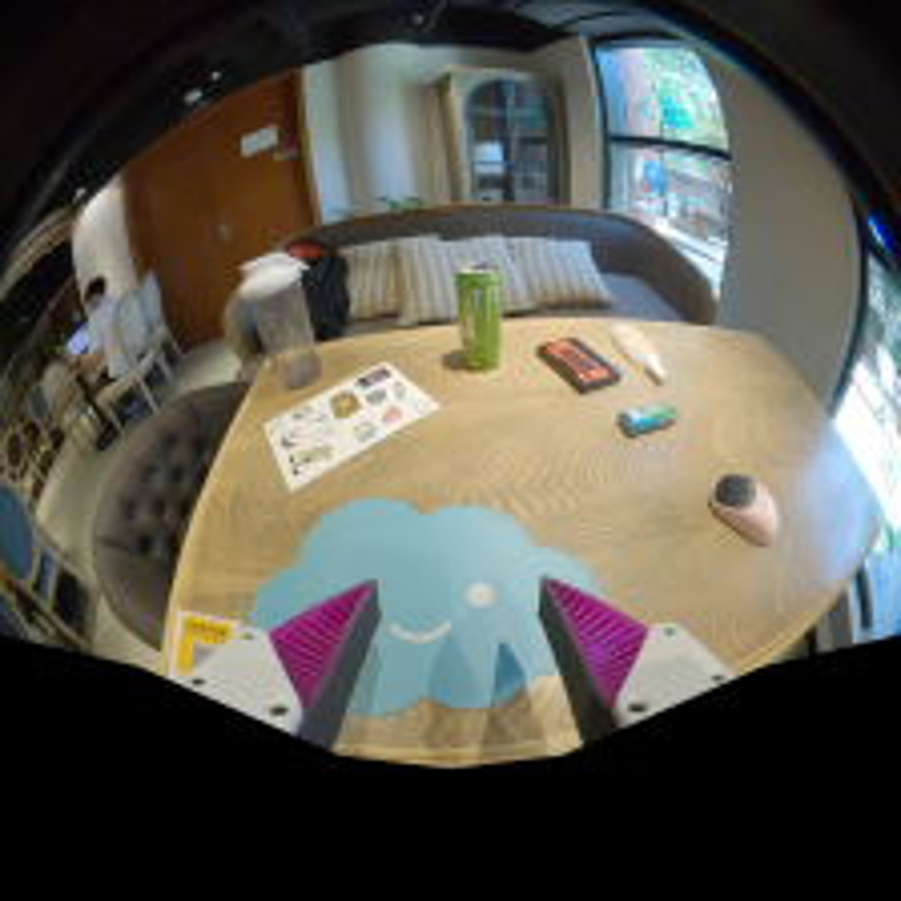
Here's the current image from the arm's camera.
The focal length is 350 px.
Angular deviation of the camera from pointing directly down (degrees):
43
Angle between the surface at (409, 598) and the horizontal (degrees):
0
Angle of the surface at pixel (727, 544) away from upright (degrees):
90
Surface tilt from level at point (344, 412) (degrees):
1
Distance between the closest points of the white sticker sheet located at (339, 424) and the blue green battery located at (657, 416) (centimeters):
23.1
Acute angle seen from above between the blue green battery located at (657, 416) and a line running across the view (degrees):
9
